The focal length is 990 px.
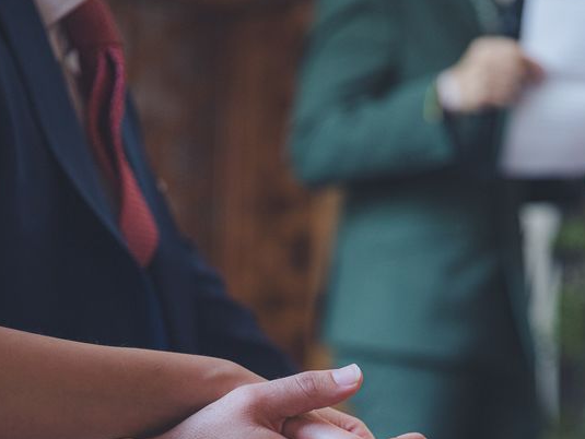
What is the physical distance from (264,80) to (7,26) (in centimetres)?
292

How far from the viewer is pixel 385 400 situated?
1510 millimetres

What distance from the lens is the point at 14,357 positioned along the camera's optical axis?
22.8 inches

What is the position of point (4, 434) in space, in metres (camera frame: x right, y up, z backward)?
(-0.17, -0.12, -0.57)

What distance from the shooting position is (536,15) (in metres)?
1.42

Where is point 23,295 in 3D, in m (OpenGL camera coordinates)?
(-0.19, -0.05, -0.71)

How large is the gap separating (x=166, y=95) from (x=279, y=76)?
1.43 ft

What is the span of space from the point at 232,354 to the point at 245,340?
0.10 feet

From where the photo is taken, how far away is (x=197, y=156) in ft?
11.7

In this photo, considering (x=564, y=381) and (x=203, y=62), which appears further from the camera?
(x=203, y=62)

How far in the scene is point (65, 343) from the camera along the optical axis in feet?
2.00

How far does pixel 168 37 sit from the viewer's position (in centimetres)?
345

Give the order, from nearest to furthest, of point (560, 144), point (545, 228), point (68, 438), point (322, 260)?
point (68, 438), point (560, 144), point (545, 228), point (322, 260)

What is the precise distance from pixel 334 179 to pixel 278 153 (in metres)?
2.13

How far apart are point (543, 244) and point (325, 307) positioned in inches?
49.1

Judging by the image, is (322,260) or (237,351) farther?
(322,260)

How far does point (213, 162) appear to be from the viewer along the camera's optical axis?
3643mm

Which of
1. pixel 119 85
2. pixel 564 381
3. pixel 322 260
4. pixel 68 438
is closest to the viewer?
pixel 68 438

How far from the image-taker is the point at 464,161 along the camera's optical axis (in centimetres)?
150

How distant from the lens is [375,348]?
152cm

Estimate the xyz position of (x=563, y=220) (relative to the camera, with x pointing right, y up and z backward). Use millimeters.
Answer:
(496, -1, -1824)

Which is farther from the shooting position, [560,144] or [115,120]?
[560,144]

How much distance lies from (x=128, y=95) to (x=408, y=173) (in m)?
0.61
